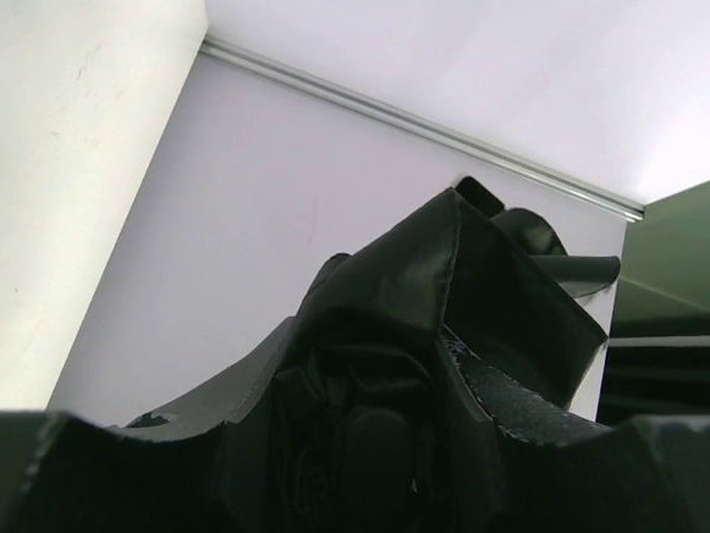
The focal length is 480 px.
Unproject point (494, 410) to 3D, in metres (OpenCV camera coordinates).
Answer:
(0.022, 0.023, 0.076)

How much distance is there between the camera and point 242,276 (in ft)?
2.757

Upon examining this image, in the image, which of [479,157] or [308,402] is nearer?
[308,402]

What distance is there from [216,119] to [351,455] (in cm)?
86.8

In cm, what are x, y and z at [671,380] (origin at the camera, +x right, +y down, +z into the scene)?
(143.2, 51.6, 210.5)

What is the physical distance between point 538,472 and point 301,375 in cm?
6.2

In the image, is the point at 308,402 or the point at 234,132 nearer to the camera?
the point at 308,402

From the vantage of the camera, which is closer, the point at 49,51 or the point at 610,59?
the point at 49,51

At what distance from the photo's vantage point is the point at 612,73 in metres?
0.686

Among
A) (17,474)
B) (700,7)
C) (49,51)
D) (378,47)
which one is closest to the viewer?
(17,474)

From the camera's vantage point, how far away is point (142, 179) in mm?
828

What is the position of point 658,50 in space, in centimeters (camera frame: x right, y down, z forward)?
(40.5, -28.8, 62.3)

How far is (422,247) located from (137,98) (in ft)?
2.147

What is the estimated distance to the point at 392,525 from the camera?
9.5 cm

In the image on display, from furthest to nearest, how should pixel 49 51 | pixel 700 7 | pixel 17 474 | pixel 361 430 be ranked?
1. pixel 700 7
2. pixel 49 51
3. pixel 361 430
4. pixel 17 474

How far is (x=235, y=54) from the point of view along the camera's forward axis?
0.880 meters

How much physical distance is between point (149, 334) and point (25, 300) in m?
0.274

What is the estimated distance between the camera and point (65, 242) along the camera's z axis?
0.583 meters

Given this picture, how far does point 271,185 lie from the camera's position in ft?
2.864

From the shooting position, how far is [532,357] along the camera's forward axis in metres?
0.150

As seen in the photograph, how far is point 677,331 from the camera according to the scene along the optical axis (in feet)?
6.966

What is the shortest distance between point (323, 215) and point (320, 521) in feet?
2.636

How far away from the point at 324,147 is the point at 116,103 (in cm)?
38.7
